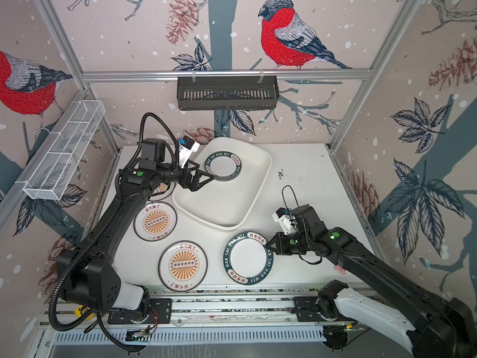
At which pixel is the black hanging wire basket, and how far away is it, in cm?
(206, 95), 106.9 cm
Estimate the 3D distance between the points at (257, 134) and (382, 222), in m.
0.671
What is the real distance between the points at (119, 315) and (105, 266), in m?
0.460
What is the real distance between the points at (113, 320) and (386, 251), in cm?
103.8
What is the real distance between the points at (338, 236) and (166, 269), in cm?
58.6
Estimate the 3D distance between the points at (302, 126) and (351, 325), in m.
0.851
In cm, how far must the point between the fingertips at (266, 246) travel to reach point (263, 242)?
1.8
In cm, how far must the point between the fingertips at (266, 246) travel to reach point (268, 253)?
2.4
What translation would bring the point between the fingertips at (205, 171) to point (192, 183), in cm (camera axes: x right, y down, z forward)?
-3.6, 3.3, -8.7
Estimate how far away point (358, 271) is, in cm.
51.8
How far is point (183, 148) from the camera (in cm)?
67.0
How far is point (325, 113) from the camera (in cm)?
110.9
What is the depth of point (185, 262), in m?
0.845
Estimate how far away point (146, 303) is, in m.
0.665
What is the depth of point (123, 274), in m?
0.827
